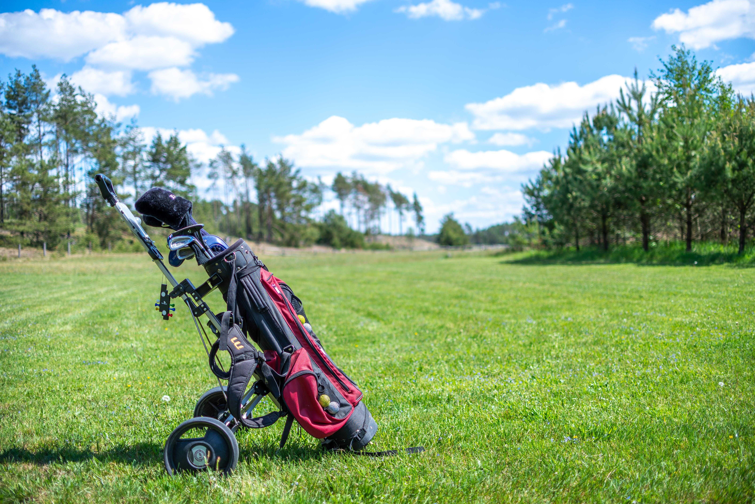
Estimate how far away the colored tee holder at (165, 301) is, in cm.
359.8
